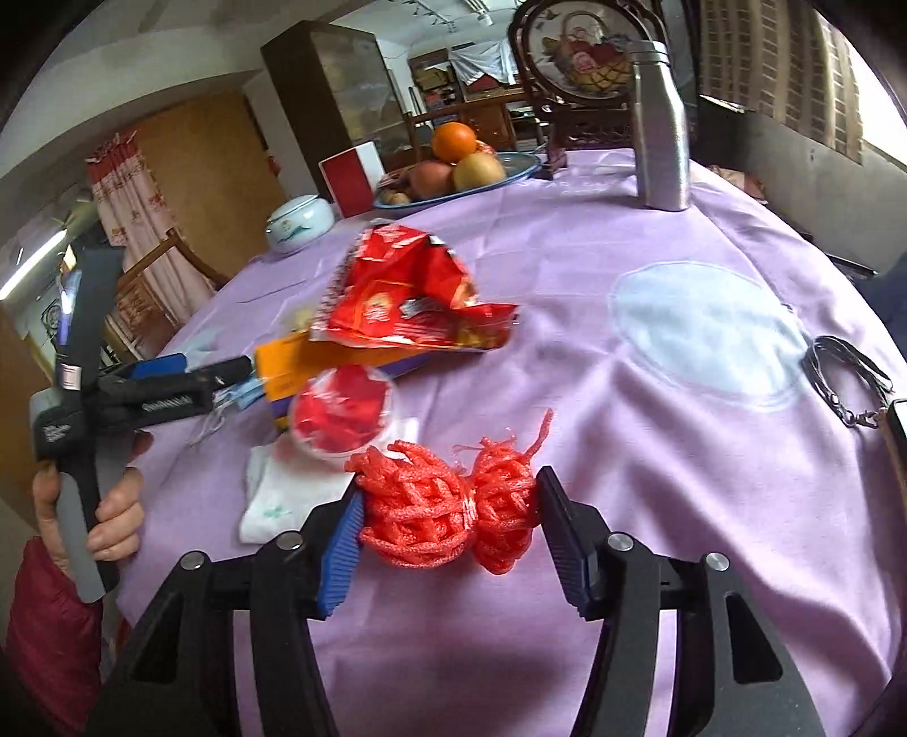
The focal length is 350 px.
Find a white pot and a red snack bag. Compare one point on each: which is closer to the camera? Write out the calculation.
White pot: at (306, 216), depth ≈ 53.8 cm
Red snack bag: at (398, 290), depth ≈ 17.4 cm
Depths: 17.4 < 53.8
Closer: red snack bag
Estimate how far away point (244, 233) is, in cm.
190.6
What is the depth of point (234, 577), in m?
0.061
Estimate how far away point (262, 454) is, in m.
0.194
